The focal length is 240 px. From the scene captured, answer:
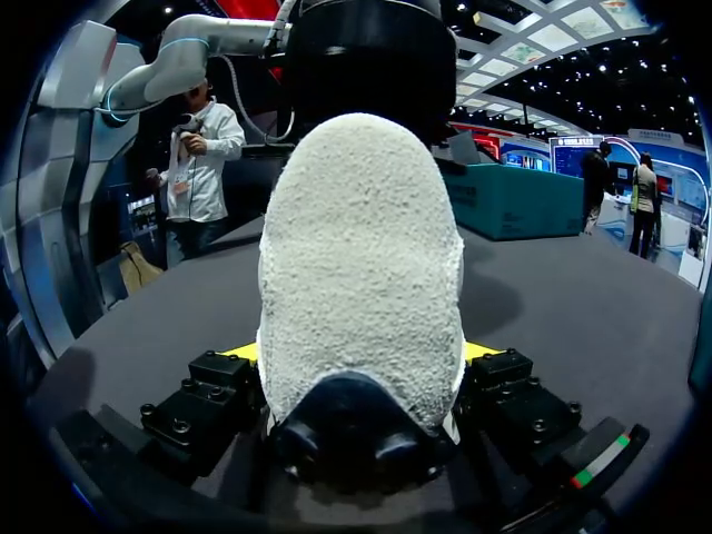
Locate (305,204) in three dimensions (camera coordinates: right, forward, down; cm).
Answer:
(-1.7, 6.8, -1.6)

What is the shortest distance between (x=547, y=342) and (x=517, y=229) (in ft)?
1.04

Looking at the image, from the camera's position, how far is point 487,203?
0.40 metres

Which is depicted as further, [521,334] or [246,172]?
[246,172]

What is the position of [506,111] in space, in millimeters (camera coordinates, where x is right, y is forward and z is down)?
(4183, 4869, -4159)

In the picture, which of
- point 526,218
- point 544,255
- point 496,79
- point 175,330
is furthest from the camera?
point 496,79

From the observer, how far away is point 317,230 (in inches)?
2.64

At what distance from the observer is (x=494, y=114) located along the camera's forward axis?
4.99m

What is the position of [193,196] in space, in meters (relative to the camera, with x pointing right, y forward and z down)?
(-0.910, 1.013, -0.326)

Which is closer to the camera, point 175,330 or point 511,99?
point 175,330

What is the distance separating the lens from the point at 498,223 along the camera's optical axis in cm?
37.6

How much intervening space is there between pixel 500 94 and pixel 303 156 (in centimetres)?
738.9

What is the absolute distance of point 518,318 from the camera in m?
0.17

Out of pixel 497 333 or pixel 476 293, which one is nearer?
pixel 497 333

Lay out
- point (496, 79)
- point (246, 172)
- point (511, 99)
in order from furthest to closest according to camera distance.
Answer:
point (511, 99) > point (496, 79) > point (246, 172)

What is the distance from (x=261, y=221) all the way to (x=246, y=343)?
2.129 feet

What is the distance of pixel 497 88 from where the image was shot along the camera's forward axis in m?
4.36

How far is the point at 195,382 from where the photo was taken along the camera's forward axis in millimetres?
60

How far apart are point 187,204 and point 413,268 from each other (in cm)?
138.1

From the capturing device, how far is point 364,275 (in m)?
0.06

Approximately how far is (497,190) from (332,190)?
15.66 inches

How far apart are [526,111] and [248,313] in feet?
25.43

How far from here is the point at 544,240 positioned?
1.209 feet
